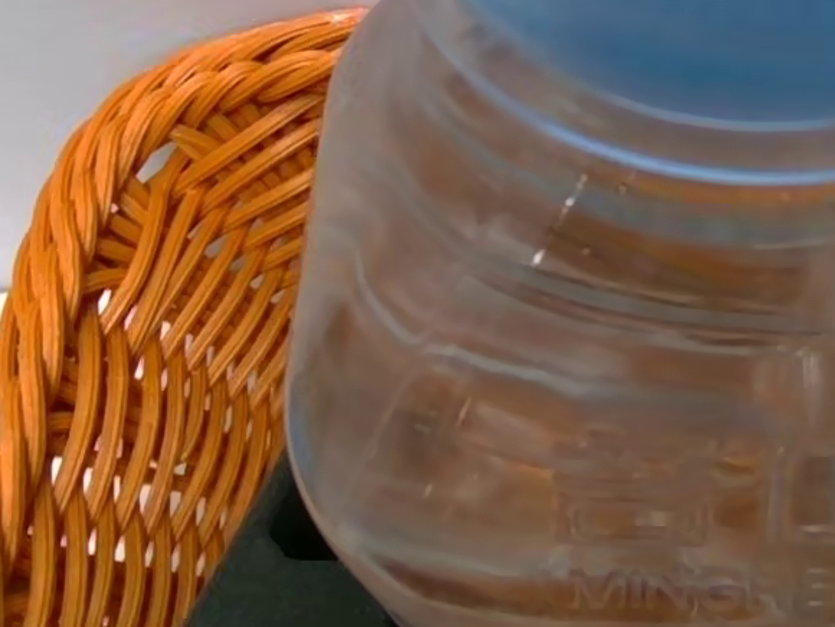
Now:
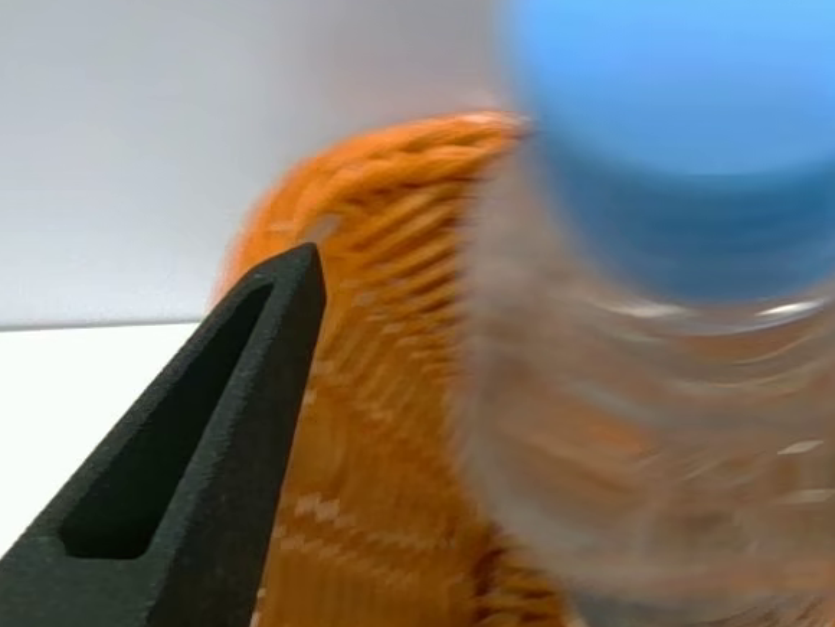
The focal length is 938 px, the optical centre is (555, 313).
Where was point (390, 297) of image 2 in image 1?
[250, 243]
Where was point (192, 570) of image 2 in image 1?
on the gripper
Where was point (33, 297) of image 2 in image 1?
out of view
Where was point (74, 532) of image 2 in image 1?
on the gripper
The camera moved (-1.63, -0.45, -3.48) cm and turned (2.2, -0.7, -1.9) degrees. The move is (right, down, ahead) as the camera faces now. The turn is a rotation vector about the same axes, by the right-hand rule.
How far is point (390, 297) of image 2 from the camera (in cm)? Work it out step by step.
Same point in image 1: (250, 243)
Lens distortion: small
Without the rotation = (250, 243) rotated by (-2.2, 0.7, 1.9) degrees = (265, 270)
Parallax in x = 265 - 390 = -125 px
Pixels from centre = 265 - 555 = -290 px
Depth = (focal length * move right - pixels from centre * move ahead) / parallax = (938 * (-1.63) - (-290) * (-3.48)) / (-125) = (-1528.94 - 1009.2) / (-125) = -2538.14 / (-125) = 20.3 cm
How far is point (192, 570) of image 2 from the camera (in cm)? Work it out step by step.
Same point in image 1: it moves with the camera, so can't triangulate
Depth by eye ≈ 8.2 cm
